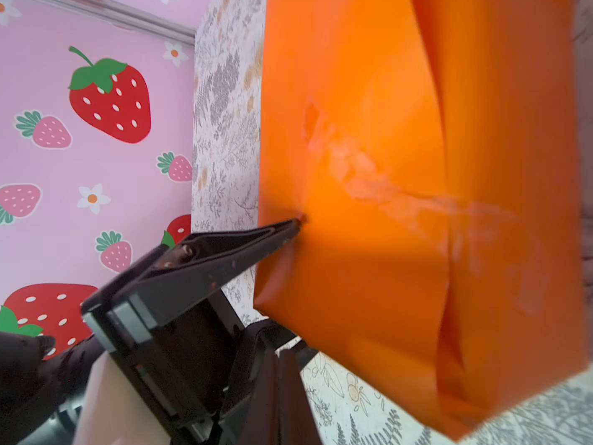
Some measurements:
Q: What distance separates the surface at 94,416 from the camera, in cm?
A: Around 9.8 cm.
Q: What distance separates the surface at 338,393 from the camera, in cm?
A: Around 23.2 cm.
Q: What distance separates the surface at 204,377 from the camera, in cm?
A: Around 14.6 cm.
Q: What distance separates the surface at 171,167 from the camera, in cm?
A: Around 70.1 cm.
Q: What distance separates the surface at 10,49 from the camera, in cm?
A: Around 52.2 cm.
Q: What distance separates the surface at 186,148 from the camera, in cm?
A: Around 72.0 cm.
